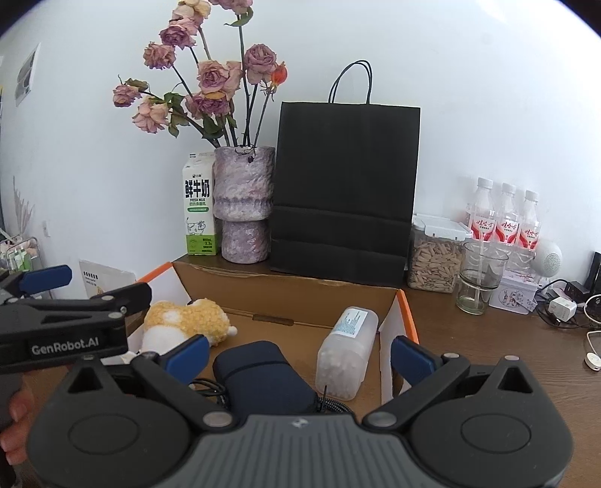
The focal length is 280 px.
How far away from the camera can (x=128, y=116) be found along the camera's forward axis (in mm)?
644

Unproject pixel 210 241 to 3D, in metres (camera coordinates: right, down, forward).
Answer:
(-0.204, -0.067, 0.605)

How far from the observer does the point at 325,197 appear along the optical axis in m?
0.48

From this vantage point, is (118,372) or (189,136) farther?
(189,136)

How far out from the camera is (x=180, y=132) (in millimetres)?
621

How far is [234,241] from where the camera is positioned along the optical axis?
1.859ft

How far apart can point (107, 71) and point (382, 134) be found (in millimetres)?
945

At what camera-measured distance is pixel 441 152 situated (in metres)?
0.48

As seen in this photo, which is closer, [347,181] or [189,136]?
[347,181]

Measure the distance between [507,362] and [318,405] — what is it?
0.490 ft

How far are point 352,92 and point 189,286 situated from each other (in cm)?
48.0

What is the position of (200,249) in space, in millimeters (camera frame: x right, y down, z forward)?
(-231, -49, 614)

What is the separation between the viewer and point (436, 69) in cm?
41.2

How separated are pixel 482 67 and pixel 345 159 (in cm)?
39.4

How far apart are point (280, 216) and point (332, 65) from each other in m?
0.35

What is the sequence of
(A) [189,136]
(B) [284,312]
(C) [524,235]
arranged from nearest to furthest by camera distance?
(B) [284,312], (C) [524,235], (A) [189,136]

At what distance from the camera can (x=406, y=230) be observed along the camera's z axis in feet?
1.48

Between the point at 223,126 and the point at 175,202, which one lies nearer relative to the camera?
the point at 223,126

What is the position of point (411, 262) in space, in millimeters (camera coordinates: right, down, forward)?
(202, -15, 486)

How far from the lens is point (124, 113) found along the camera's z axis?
64.3 cm

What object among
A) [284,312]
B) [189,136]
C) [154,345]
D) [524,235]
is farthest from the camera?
[189,136]

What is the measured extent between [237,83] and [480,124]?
47.9 cm

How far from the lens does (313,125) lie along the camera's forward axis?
44.8 cm
